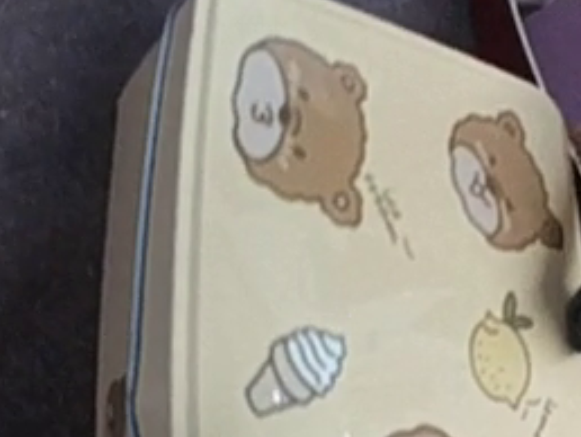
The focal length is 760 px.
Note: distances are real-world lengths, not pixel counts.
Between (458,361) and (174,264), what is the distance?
6.7 centimetres

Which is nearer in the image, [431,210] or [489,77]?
[431,210]

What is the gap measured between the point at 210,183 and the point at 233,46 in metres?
0.031

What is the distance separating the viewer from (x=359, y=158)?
0.163m

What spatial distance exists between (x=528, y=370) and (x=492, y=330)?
0.56 inches

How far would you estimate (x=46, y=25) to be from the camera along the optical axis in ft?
0.628

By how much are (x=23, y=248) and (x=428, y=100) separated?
10.3 cm

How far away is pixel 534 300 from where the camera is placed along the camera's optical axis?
17.8 cm

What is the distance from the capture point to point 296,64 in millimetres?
162

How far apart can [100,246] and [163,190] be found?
47 mm

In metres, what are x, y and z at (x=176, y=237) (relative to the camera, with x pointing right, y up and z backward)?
(-0.020, -0.003, -0.134)

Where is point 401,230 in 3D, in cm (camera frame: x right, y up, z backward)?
(2.4, -0.3, -16.3)

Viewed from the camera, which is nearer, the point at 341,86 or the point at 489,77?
the point at 341,86

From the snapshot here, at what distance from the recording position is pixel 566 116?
289 mm

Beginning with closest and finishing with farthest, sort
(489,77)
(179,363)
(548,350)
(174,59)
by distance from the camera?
(179,363) → (174,59) → (548,350) → (489,77)

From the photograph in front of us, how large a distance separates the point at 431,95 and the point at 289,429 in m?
0.090

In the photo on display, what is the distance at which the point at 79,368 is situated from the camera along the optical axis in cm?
17.0

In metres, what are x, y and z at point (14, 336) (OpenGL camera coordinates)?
(-0.063, -0.026, -0.164)

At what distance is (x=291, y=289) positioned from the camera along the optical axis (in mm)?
144

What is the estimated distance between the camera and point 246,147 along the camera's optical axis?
148mm

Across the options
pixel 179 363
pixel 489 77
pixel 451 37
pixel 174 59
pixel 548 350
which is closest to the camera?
pixel 179 363

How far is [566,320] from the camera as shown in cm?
17.2

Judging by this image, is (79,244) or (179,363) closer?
(179,363)
